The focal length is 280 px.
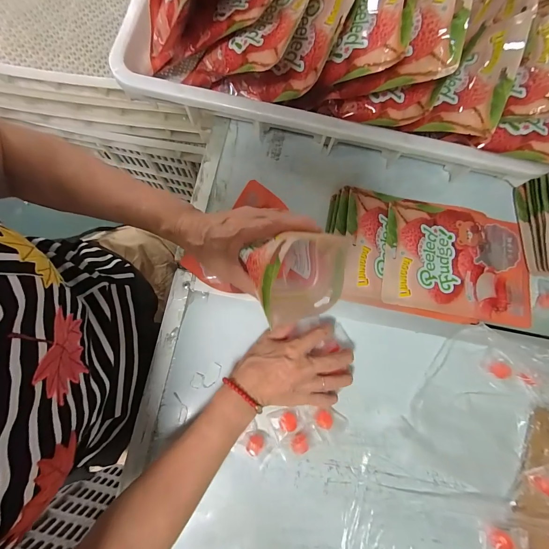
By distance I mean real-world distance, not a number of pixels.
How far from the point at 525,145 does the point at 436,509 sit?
462 millimetres

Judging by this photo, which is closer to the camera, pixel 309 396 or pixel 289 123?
pixel 309 396

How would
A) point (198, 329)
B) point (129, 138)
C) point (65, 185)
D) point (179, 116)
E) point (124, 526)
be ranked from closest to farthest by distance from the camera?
1. point (124, 526)
2. point (65, 185)
3. point (198, 329)
4. point (179, 116)
5. point (129, 138)

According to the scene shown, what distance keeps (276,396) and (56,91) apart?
2.269 feet

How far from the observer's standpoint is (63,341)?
0.237 metres

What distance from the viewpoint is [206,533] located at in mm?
348

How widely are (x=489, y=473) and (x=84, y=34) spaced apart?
1.003 meters

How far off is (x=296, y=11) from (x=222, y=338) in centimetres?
39.7

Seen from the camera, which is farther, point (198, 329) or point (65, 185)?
point (198, 329)

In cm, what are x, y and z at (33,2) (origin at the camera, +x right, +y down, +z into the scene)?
(-48.5, -54.9, 57.3)

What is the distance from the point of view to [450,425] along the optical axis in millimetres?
369

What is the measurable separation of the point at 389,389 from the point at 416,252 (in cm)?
19.3

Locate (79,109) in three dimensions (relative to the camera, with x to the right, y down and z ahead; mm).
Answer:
(-410, -346, 597)

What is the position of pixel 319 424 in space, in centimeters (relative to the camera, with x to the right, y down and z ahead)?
(5.6, 18.7, 35.3)

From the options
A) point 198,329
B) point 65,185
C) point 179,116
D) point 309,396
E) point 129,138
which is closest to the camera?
point 65,185

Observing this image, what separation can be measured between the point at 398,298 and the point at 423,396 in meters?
0.131

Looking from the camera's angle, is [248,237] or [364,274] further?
[364,274]

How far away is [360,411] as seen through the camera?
37.2 cm

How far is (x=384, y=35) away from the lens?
1.005 feet

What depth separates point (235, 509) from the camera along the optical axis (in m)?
0.351

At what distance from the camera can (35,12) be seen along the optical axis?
571mm

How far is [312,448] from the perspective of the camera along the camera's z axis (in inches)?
14.18

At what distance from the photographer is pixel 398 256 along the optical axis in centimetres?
40.6
